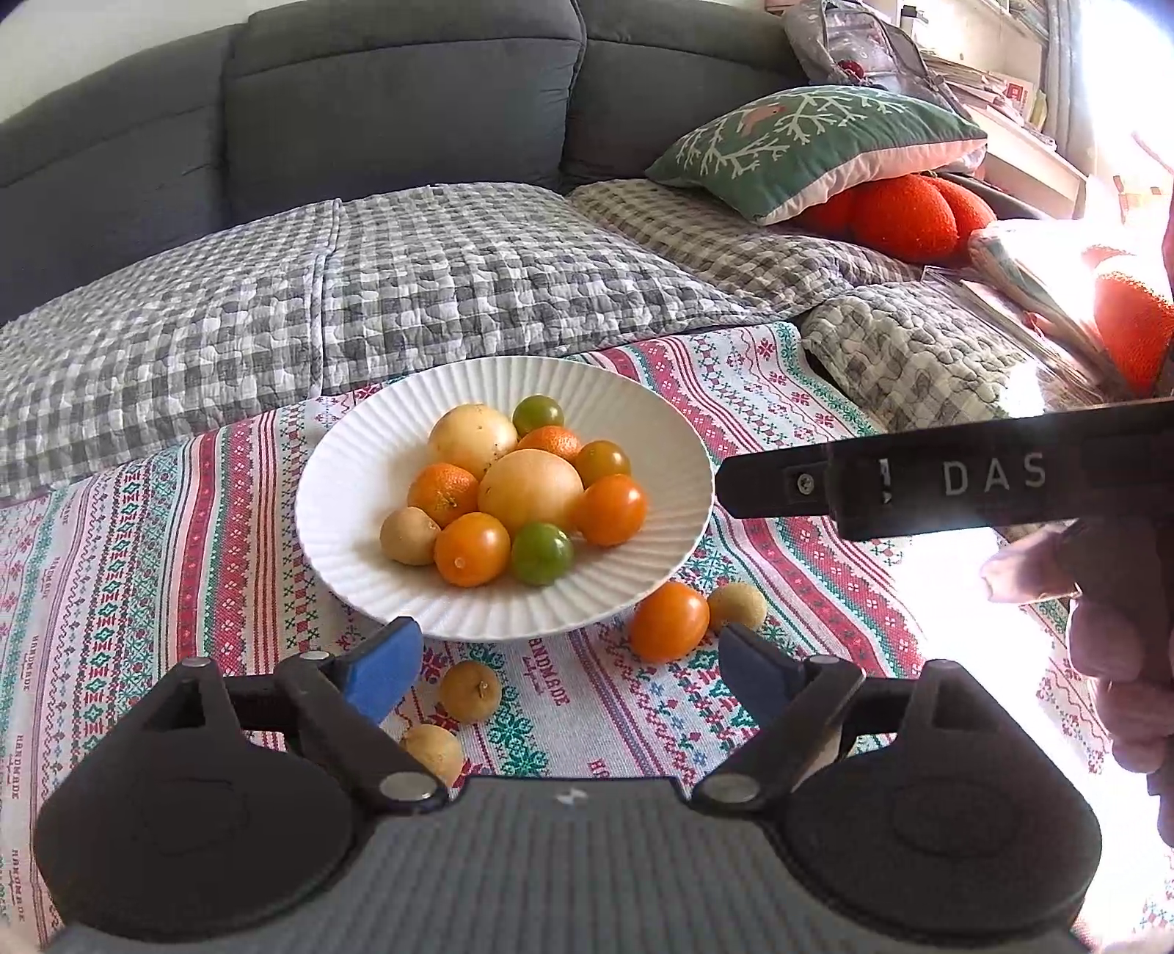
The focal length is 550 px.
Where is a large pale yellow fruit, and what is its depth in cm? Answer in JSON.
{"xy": [532, 485], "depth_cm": 24.9}
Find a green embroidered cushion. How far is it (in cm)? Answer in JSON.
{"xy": [776, 157], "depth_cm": 47.9}
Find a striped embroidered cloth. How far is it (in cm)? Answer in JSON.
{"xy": [165, 558], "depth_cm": 25.8}
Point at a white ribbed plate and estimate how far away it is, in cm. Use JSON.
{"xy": [356, 478], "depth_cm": 28.0}
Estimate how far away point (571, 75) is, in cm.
70.0
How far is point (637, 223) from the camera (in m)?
0.651
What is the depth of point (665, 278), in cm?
44.3
